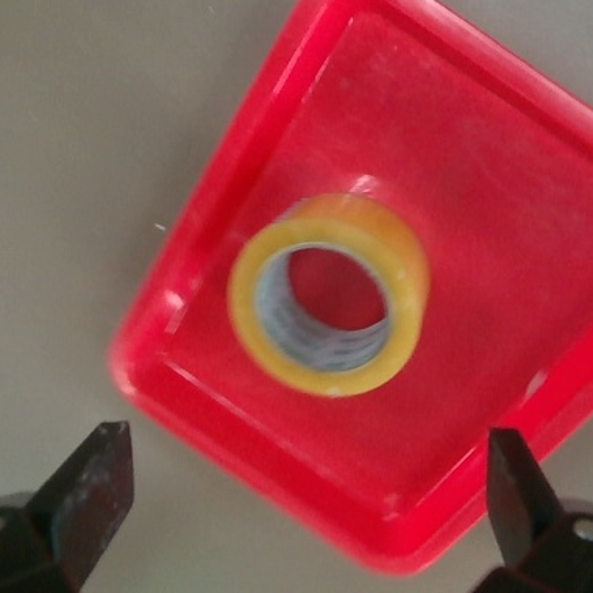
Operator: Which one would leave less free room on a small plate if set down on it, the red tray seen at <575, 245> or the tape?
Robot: the red tray
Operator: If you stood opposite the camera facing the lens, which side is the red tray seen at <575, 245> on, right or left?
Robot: left
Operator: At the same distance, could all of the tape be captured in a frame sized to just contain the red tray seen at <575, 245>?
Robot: yes
